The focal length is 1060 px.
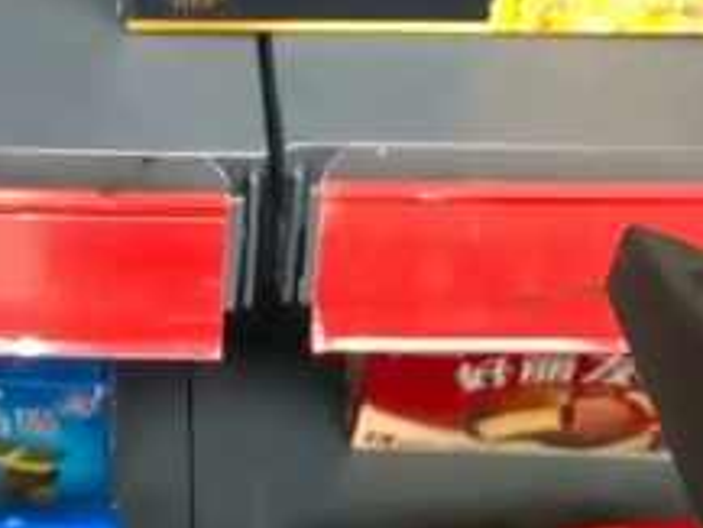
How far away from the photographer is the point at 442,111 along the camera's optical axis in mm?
256

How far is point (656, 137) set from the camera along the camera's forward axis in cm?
25.8

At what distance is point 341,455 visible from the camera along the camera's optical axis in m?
0.671

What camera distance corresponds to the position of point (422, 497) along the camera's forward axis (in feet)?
2.171

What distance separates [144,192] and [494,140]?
0.262ft

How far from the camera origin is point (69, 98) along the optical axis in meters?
0.244

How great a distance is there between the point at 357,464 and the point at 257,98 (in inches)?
17.60

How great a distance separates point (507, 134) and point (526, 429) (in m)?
0.446

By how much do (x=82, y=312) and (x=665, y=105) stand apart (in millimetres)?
145

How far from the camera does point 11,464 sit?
0.569 m

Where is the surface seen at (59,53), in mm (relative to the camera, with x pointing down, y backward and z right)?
(-52, -255, -72)

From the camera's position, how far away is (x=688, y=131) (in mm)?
261

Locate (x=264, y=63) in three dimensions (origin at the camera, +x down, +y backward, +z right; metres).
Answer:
(-0.051, -0.268, -0.023)

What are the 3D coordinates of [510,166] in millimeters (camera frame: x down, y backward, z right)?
(-22, -249, 34)

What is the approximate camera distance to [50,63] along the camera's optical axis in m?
0.252

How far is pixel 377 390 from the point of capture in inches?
25.21

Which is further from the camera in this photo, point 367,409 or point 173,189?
point 367,409

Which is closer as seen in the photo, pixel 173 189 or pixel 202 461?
pixel 173 189

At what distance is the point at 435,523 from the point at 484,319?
42.2 cm

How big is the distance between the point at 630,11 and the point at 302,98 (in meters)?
0.085
